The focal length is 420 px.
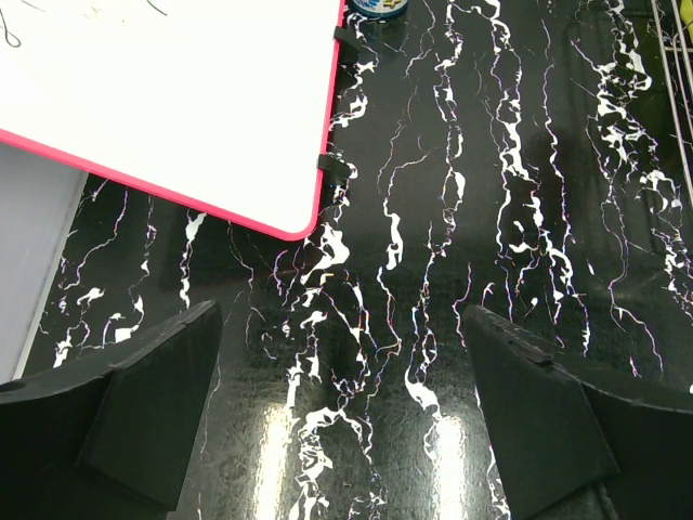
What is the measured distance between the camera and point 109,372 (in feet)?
0.273

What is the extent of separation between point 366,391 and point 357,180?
186 millimetres

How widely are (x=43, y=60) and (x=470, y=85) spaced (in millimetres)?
355

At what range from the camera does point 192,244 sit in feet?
1.207

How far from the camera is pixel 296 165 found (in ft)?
1.133

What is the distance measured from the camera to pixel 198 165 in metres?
0.291

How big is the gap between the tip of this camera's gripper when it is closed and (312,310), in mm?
202

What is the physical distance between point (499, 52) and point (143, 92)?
34.9 cm

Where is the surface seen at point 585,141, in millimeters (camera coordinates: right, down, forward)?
(226, -117, 399)

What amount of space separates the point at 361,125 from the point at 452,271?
167mm

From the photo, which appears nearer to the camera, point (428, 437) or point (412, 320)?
point (428, 437)

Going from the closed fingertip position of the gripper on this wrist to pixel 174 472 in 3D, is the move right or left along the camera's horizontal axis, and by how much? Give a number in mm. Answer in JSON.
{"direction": "left", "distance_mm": 44}

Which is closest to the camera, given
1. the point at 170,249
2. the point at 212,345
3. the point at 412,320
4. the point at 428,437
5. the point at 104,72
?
the point at 212,345

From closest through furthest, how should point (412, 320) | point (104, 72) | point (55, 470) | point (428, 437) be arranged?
point (55, 470) < point (104, 72) < point (428, 437) < point (412, 320)

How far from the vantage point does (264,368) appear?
333 millimetres

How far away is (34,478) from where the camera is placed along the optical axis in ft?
0.207

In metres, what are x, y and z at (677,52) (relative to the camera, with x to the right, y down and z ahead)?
(0.339, -0.218, 0.431)

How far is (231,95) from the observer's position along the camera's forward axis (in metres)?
0.320

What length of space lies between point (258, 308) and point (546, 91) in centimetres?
35.0

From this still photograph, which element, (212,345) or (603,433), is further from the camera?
(212,345)

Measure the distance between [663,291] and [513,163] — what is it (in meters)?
0.166

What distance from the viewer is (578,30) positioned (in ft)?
1.456

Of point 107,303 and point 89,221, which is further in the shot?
point 89,221

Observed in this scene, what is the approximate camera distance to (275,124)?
0.341 m

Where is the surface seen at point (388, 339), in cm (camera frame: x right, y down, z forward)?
(3.2, 6.1, 33.9)

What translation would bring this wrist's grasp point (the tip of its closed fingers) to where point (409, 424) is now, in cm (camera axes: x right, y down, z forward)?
(4.9, 10.2, 16.9)

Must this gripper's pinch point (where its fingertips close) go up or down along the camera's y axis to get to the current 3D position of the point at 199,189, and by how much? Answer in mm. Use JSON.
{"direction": "up", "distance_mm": 70}
